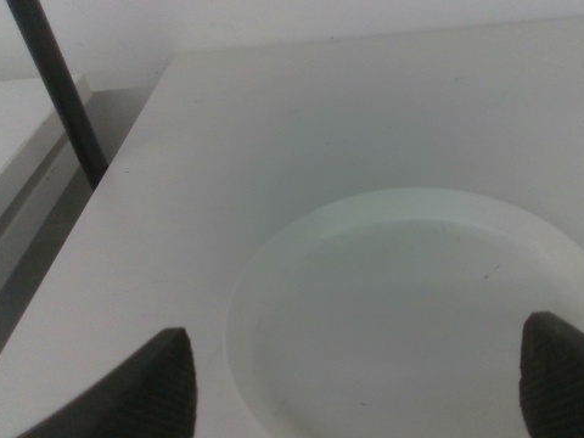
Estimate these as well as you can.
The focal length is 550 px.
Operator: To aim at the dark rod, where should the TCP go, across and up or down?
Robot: 20.3 centimetres left and 1.8 centimetres up
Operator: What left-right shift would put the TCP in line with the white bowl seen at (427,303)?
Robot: 4.0 centimetres right
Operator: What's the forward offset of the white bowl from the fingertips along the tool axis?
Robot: 15.2 centimetres
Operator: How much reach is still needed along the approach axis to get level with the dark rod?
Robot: 29.7 centimetres
